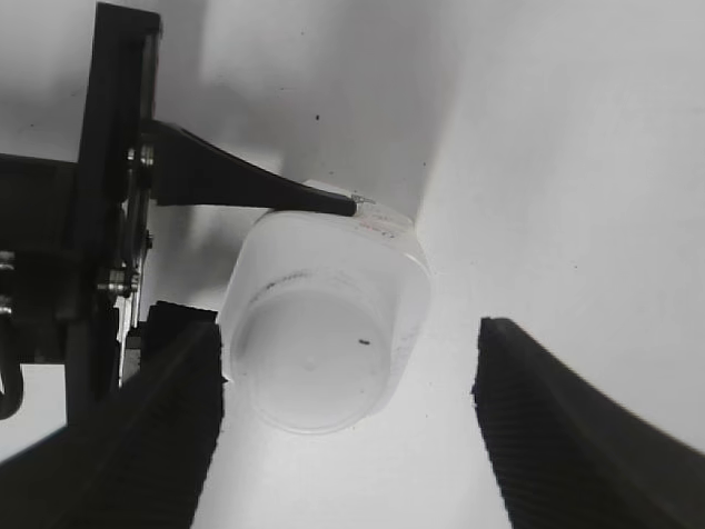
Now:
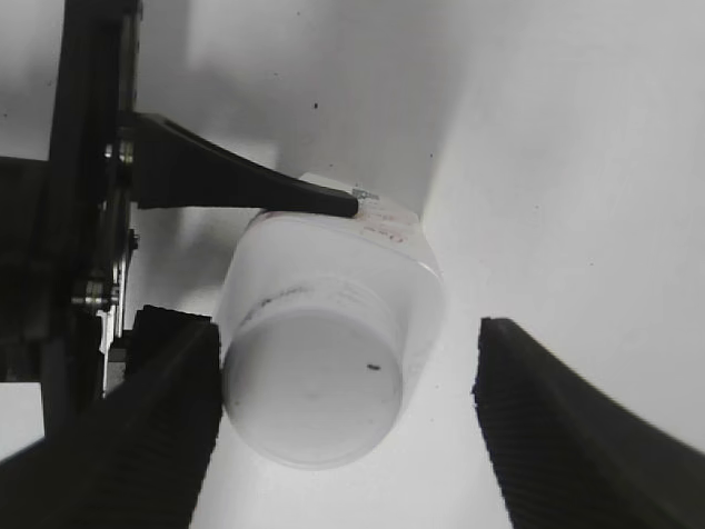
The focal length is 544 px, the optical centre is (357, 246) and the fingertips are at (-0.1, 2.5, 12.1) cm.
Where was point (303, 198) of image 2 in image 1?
[305, 198]
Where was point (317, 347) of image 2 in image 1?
[314, 324]
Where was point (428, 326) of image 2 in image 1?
[415, 313]
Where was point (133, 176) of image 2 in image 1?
[153, 177]
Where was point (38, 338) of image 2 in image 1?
[67, 318]
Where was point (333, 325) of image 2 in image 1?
[329, 304]
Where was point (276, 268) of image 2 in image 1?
[280, 257]
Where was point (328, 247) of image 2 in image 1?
[327, 239]
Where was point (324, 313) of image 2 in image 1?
[321, 294]
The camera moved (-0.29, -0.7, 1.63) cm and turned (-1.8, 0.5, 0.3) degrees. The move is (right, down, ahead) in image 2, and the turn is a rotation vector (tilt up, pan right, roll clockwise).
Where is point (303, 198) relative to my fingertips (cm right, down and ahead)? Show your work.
In image 1: (305, 198)
Lens distortion: small
Without the rotation = (305, 198) rotated by (1.8, -0.5, -0.3) degrees = (300, 181)
Parallax in y = 181 − 198 = -17 px
Pixels from centre = 181 − 246 = -65 px
Depth = (focal length × move down − pixels from centre × move ahead) / parallax = (544 × (-0.7) − (-65) × 1.63) / (-17) = (-380.8 − (-105.95)) / (-17) = -274.85 / (-17) = 16.2 cm
Right of the camera = (x − centre x) × depth / focal length = (303 − 357) × 16.2 / 544 = -1.6 cm
Down from the camera = (y − centre y) × depth / focal length = (198 − 246) × 16.2 / 544 = -1.4 cm
Offset = (right, down, depth) − fingertips = (-1.6, -1.4, 16.2) − (-0.1, 2.5, 12.1) = (-1.5, -3.9, 4.1) cm
Would the fingertips close on that exact spot? no
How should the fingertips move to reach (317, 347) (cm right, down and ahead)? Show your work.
In image 1: (314, 324)
Lens distortion: small
Without the rotation = (314, 324) rotated by (1.8, -0.5, -0.3) degrees = (310, 307)
Parallax in y = 307 − 347 = -40 px
Pixels from centre = 307 − 246 = 61 px
Depth = (focal length × move down − pixels from centre × move ahead) / parallax = (544 × (-0.7) − 61 × 1.63) / (-40) = (-380.8 − 99.43) / (-40) = -480.23 / (-40) = 12.0 cm
Right of the camera = (x − centre x) × depth / focal length = (317 − 357) × 12.0 / 544 = -0.9 cm
Down from the camera = (y − centre y) × depth / focal length = (347 − 246) × 12.0 / 544 = 2.2 cm
Offset = (right, down, depth) − fingertips = (-0.9, 2.2, 12.0) − (-0.1, 2.5, 12.1) = (-0.8, -0.3, -0.1) cm
Would the fingertips close on that exact spot? yes
